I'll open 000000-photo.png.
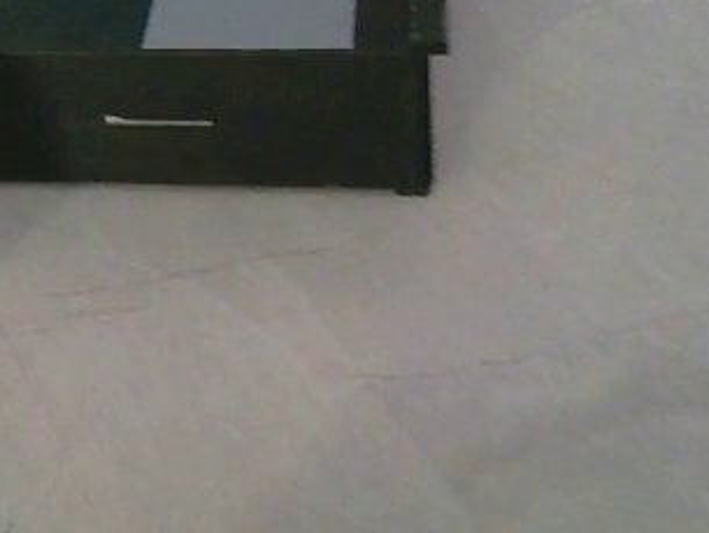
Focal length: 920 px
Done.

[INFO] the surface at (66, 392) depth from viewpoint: 17.5 centimetres.
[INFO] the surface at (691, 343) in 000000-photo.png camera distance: 18.6 centimetres.
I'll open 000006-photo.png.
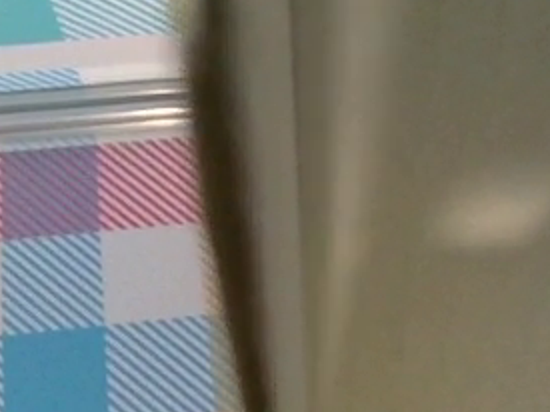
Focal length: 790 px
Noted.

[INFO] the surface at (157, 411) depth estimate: 64.5 centimetres.
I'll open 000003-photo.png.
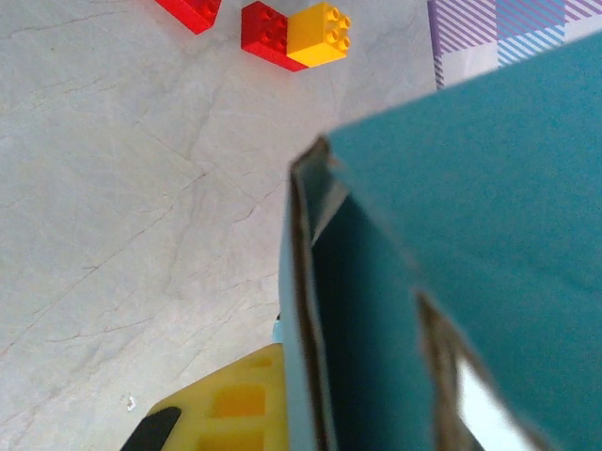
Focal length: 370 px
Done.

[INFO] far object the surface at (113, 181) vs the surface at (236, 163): The surface at (236, 163).
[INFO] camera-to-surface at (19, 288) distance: 18.8 centimetres.
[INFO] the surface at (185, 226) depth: 26.0 centimetres.
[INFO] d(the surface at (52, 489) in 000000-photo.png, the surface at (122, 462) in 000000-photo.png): 1.4 centimetres.
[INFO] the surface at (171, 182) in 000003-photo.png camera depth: 24.9 centimetres.
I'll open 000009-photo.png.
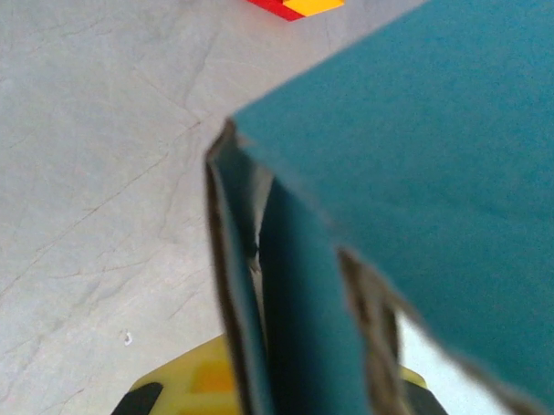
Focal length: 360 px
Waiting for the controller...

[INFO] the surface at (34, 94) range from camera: 18.7 centimetres.
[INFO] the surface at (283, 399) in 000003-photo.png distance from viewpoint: 6.5 centimetres.
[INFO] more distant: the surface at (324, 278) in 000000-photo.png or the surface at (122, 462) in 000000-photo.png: The surface at (324, 278) in 000000-photo.png.
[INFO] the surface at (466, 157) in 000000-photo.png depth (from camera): 21.5 centimetres.
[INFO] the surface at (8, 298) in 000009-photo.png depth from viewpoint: 18.9 centimetres.
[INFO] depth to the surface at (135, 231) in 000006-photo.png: 71.2 centimetres.
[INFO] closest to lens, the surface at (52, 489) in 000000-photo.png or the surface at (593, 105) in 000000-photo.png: The surface at (52, 489) in 000000-photo.png.
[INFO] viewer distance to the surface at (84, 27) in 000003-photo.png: 20.4 centimetres.
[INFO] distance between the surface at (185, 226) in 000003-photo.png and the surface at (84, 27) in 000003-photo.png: 13.1 centimetres.
